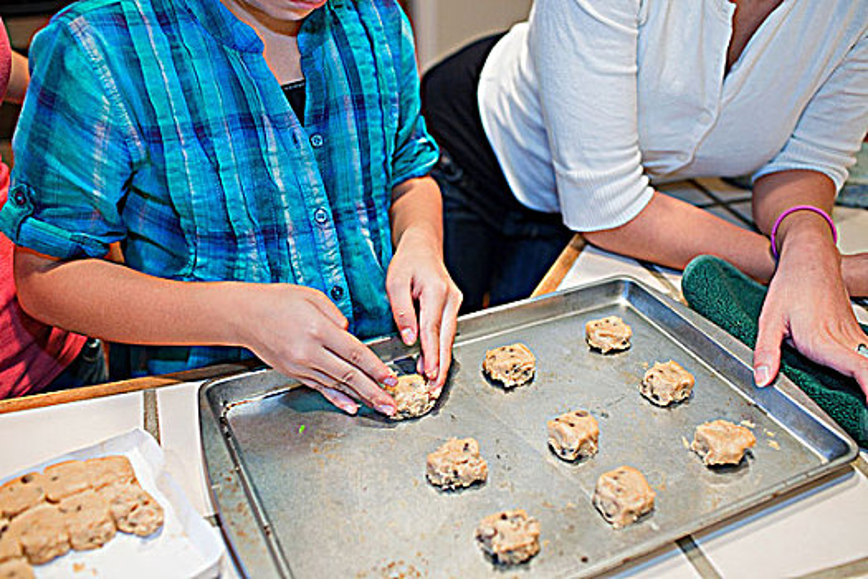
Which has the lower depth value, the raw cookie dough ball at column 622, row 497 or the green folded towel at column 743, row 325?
raw cookie dough ball
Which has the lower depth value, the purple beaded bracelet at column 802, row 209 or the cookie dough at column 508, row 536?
cookie dough
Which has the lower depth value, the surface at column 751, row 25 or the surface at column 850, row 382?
surface at column 850, row 382
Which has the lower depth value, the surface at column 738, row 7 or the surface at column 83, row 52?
surface at column 83, row 52
